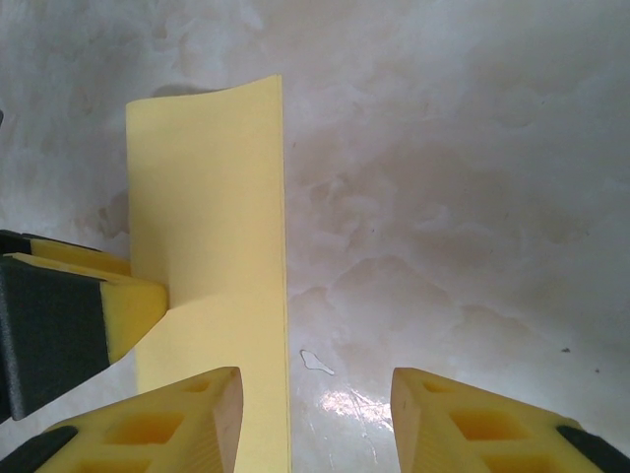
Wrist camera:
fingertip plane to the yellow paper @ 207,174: 115 mm
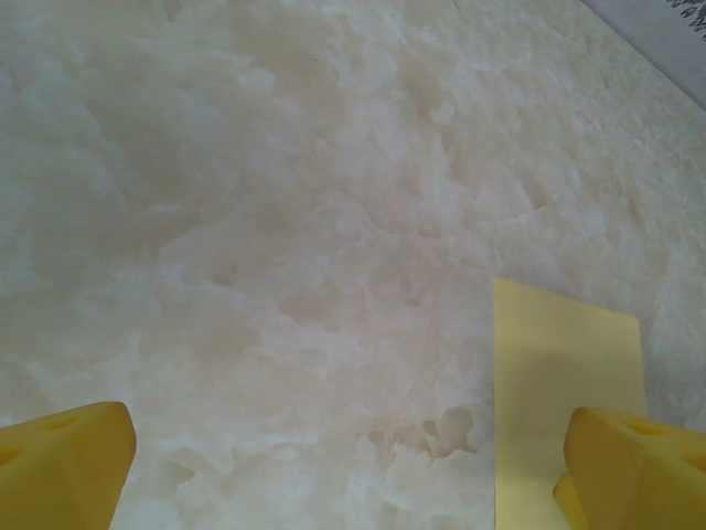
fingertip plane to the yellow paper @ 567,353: 193 mm
